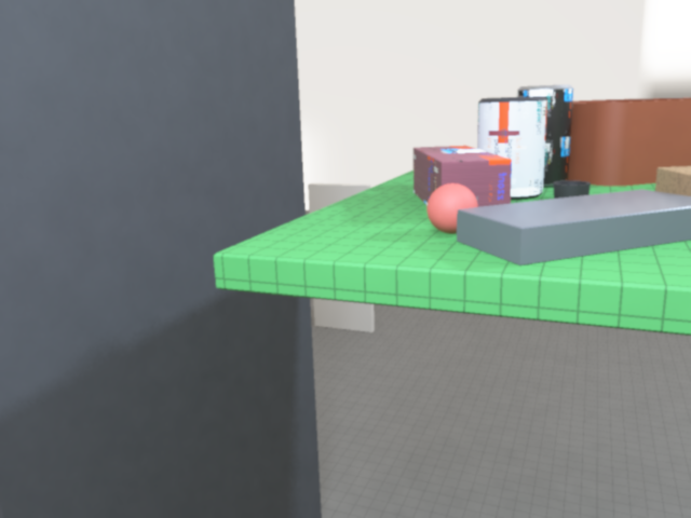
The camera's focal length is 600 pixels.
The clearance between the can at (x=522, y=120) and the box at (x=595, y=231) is 0.134 meters.
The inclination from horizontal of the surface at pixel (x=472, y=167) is 90°.
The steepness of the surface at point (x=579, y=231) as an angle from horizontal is 90°.
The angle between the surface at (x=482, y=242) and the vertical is 0°.
